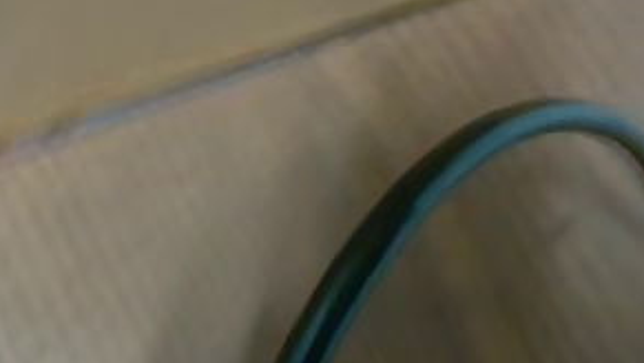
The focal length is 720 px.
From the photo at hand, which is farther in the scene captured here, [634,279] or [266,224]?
[634,279]

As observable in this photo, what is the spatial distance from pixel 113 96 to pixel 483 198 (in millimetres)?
94

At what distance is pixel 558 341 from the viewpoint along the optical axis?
174 mm

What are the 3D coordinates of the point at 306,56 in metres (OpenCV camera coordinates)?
(-0.005, -0.033, 0.188)

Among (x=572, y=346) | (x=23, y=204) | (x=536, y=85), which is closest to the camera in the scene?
(x=23, y=204)

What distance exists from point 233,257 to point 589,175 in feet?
0.321

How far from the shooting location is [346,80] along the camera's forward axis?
0.189 meters

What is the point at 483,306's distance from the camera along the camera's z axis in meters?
0.172

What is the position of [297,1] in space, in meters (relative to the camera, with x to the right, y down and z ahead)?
(-0.006, -0.044, 0.176)

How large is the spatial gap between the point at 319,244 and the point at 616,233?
7.8 centimetres

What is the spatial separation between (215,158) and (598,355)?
0.100m

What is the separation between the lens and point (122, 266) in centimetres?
15.3

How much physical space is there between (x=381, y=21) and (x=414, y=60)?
0.047ft

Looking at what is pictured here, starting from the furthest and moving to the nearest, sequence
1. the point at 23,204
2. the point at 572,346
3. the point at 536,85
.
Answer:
the point at 536,85 → the point at 572,346 → the point at 23,204

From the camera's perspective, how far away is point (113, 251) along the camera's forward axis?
154 mm

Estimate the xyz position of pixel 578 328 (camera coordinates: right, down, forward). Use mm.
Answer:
(59, 34, 177)

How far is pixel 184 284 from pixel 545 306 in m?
0.085

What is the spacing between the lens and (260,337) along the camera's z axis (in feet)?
0.508

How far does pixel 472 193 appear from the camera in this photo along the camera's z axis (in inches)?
7.23

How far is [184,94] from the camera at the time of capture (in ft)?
0.572

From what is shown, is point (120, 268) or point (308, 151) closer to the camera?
point (120, 268)

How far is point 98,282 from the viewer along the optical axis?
0.150m
